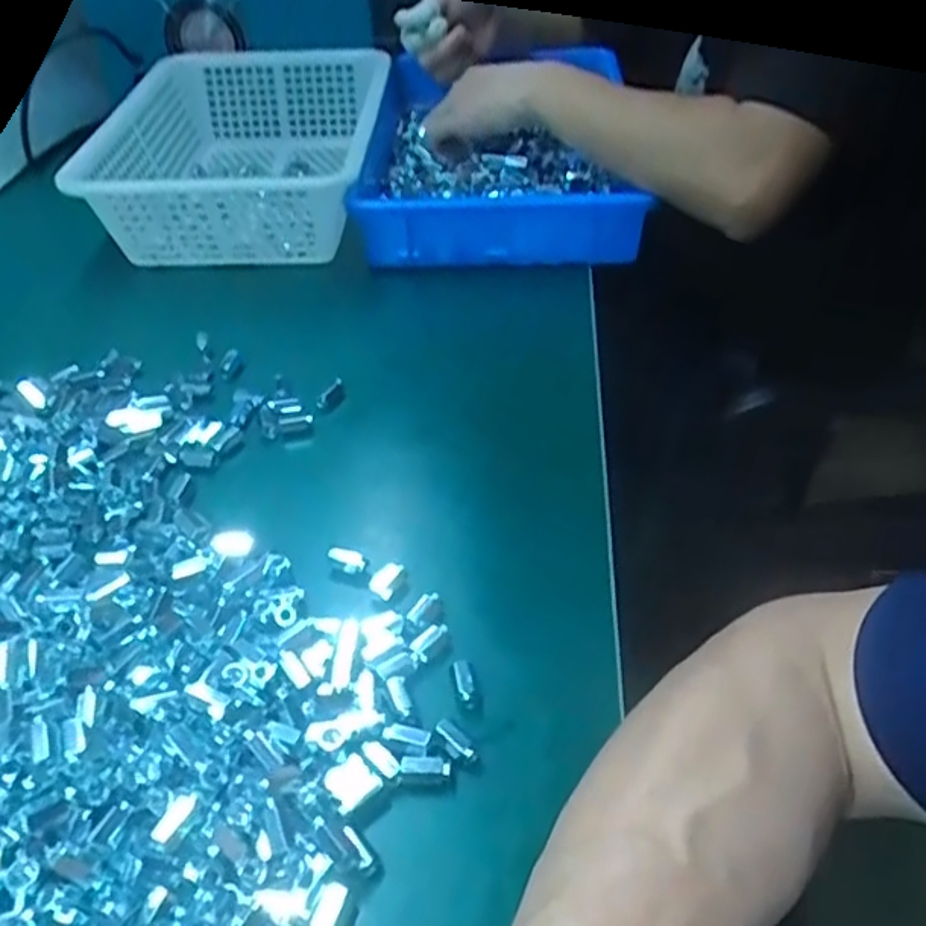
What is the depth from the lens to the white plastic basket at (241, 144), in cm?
74.9
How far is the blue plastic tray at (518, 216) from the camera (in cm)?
73.8
